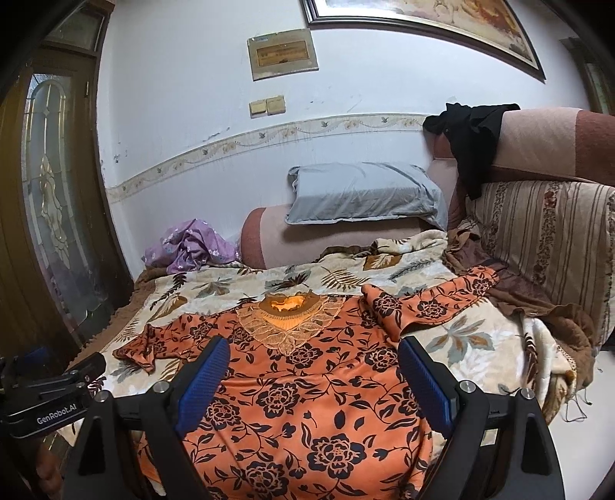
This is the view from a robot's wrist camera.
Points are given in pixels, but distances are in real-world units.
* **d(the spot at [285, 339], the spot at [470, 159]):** 35.4 inches
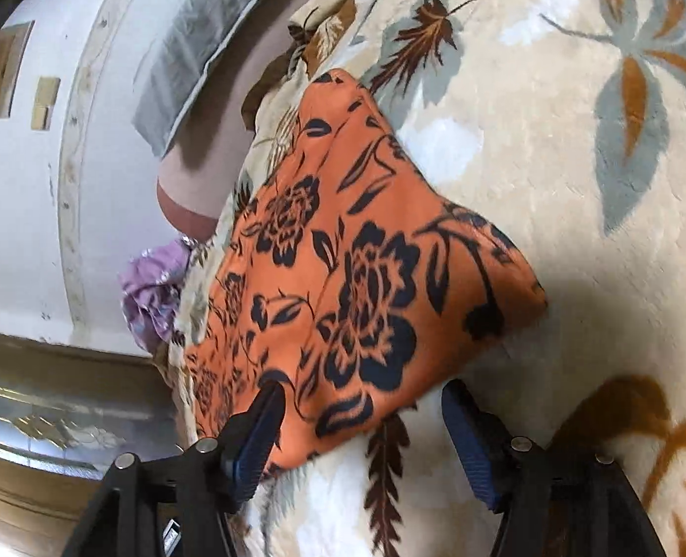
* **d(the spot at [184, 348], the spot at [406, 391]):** 32.2 inches
